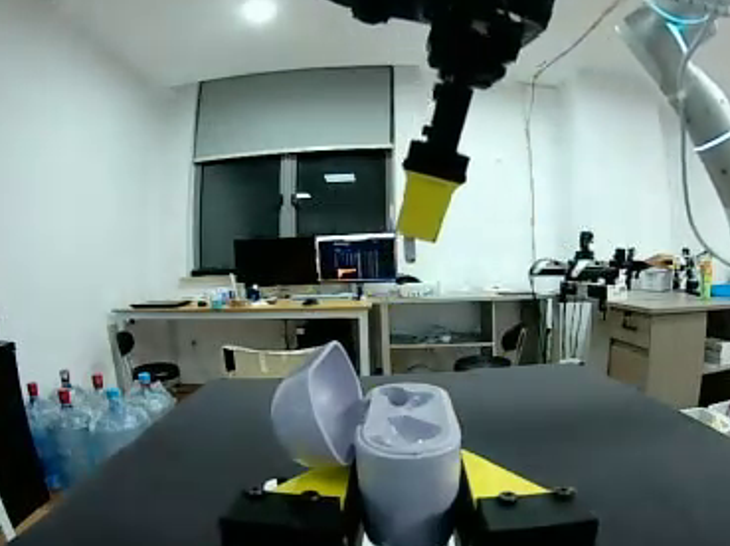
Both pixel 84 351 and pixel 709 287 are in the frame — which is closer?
pixel 709 287

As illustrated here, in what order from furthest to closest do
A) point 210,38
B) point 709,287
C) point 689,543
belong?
1. point 210,38
2. point 709,287
3. point 689,543

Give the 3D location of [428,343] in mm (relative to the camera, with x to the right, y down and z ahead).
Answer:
(399, 445, 2596)

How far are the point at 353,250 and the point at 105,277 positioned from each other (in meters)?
1.668

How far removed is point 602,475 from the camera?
29.7 centimetres

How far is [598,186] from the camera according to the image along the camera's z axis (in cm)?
269.1

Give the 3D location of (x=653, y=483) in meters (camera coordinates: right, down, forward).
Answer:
(0.246, 0.181, 0.261)

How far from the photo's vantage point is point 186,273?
3040 mm

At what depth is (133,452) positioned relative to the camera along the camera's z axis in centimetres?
38.5

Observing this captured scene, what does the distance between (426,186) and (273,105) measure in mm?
3187

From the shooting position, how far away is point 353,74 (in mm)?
2974

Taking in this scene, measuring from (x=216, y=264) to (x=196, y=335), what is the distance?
0.569 m

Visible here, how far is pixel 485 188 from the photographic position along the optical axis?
2.918 m

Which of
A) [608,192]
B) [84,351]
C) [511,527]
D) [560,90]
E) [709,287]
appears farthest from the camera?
[560,90]

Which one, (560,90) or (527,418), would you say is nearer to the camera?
(527,418)

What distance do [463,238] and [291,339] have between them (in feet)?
4.598

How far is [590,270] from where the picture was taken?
1936 millimetres

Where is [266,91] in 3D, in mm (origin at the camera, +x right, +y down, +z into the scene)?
(-802, -1426, 3014)

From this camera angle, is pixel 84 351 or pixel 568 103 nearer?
pixel 84 351

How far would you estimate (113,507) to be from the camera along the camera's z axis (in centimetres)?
27.0

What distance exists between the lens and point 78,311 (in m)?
2.023

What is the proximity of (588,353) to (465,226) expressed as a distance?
4.147 ft

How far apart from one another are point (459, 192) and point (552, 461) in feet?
9.003
